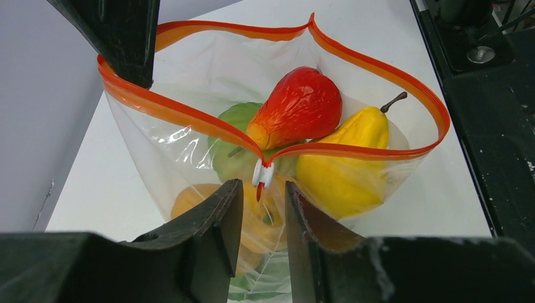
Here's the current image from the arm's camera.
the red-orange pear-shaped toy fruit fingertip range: 8.4 centimeters.
